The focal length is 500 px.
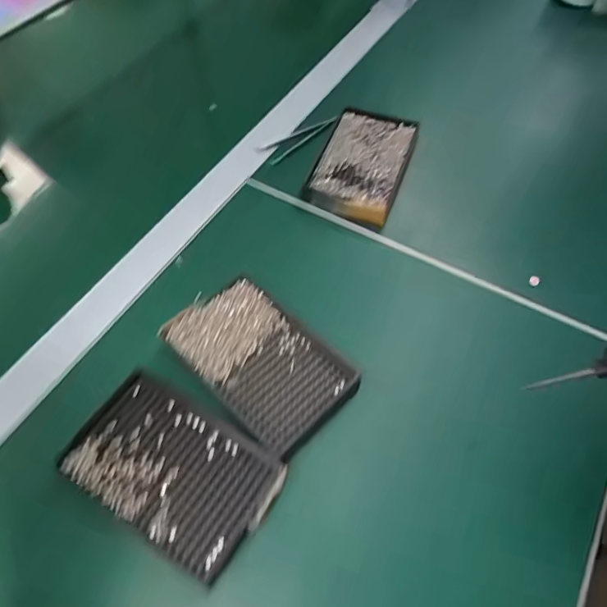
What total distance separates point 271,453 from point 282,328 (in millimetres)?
105

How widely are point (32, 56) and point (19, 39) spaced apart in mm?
40

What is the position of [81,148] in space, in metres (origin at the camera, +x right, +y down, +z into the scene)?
(-0.593, -0.413, 1.333)

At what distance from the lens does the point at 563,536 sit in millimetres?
471

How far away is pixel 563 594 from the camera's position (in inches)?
18.40

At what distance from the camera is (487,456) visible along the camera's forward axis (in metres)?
0.484

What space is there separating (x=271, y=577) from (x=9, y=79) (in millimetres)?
1145

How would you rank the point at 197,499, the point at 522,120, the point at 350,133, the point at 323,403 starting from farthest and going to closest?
the point at 522,120
the point at 350,133
the point at 323,403
the point at 197,499

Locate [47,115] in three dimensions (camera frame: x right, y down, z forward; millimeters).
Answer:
(-607, -448, 1185)

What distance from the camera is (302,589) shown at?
50.4 cm

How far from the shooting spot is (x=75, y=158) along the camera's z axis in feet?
4.458

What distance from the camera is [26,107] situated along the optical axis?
3.821 feet

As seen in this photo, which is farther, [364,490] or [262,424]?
[364,490]

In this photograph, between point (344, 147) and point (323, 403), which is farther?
point (344, 147)

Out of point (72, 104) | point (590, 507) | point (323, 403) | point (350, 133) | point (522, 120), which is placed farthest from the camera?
point (72, 104)

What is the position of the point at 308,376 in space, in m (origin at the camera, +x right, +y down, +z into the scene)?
(0.004, 0.057, 0.384)

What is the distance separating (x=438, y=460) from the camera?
1.635ft

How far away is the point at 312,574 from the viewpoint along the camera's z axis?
50.9 cm

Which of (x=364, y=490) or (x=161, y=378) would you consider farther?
(x=364, y=490)

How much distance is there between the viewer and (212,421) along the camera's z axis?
14.25 inches

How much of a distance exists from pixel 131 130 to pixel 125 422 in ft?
3.386

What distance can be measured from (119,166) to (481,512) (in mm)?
1217

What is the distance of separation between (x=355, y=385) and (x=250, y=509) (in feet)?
0.380
